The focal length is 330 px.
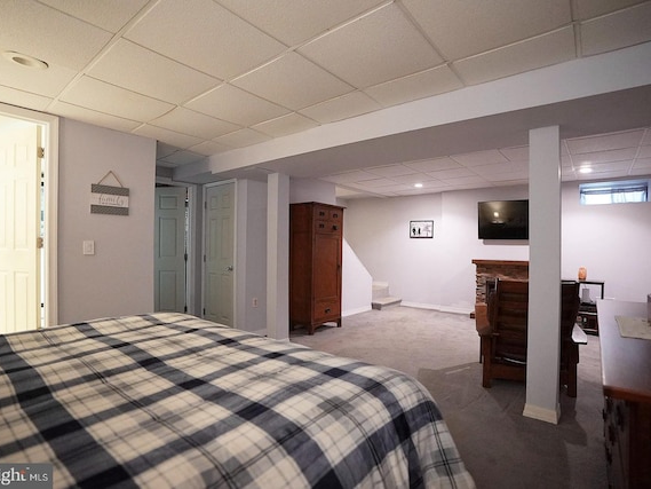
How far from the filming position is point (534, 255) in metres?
2.36

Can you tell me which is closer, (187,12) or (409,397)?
(409,397)

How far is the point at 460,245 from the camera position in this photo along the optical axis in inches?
248

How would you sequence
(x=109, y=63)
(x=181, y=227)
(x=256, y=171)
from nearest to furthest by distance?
1. (x=109, y=63)
2. (x=256, y=171)
3. (x=181, y=227)

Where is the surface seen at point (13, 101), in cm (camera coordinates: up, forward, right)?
(116, 277, -252)

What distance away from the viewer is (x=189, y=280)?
17.1ft

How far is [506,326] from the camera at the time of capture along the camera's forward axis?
2811 millimetres

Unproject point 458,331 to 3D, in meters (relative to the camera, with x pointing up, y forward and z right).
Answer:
(-1.31, 4.84, 2.00)

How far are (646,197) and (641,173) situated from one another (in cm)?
42

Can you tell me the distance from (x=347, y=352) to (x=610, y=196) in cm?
480

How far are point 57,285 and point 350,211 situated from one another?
238 inches

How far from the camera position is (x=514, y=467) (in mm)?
1819

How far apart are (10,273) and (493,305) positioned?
445 cm

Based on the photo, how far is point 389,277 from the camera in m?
7.40

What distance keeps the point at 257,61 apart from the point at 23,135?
2.61m

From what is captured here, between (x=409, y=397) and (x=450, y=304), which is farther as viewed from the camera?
(x=450, y=304)

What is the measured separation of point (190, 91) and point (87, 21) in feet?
2.55

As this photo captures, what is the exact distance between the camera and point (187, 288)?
5221 millimetres

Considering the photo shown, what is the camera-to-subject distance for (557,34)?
5.57ft

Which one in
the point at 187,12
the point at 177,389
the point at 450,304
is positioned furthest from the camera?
the point at 450,304

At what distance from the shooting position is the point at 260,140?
3.65m

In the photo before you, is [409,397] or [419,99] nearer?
[409,397]

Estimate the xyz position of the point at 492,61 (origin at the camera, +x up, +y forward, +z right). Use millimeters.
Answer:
(1124, 1969, 1029)
